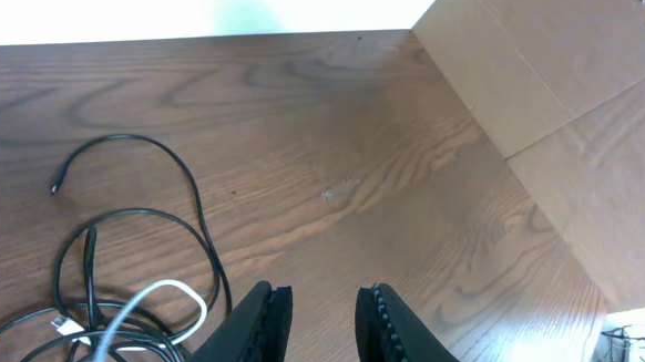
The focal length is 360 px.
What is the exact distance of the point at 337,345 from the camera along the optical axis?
43.3 cm

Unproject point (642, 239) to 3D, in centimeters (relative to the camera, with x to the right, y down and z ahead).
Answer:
(64.1, 11.8, 71.6)

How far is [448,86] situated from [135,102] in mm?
716

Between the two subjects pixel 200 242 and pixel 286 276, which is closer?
pixel 200 242

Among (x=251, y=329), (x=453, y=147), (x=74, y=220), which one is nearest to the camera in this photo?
(x=251, y=329)

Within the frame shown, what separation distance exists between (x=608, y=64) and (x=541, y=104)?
0.437 feet

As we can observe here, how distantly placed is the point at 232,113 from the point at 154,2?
0.168 m

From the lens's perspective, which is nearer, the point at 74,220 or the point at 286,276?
the point at 74,220

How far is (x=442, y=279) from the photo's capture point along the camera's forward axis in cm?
57.2

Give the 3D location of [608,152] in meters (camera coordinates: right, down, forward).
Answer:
(0.570, -0.057, 0.708)

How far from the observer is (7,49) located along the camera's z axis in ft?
1.296

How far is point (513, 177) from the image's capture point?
0.845m

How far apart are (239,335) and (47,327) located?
13.45 inches

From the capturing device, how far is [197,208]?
42.1cm

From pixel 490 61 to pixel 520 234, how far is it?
39.1cm

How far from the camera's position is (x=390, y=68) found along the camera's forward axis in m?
0.789

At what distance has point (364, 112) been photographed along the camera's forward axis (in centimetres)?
66.8

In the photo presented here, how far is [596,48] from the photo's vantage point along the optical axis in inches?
26.42

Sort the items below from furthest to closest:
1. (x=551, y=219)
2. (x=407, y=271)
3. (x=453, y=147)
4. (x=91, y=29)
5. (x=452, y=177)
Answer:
(x=551, y=219) → (x=453, y=147) → (x=452, y=177) → (x=407, y=271) → (x=91, y=29)

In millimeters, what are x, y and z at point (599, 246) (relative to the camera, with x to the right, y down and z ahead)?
(599, 142, 774)

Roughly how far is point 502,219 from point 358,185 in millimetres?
361

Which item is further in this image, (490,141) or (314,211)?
(490,141)

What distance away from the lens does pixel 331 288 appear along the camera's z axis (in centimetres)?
46.5
